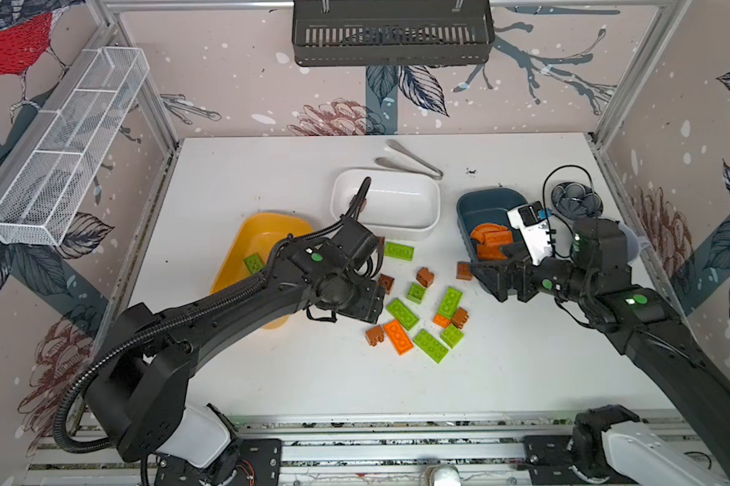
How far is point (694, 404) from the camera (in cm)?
47.7
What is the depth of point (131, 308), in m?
0.46
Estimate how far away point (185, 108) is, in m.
1.21
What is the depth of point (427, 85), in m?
1.18
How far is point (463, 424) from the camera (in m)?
0.81
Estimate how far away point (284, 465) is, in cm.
75.6
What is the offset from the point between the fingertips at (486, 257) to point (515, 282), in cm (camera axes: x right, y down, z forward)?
2.1, 2.2, -9.3
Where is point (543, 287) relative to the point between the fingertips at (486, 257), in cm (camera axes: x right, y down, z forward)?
6.0, 2.7, -10.3
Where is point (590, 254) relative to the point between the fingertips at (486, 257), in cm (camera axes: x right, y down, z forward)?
9.8, -3.4, -16.9
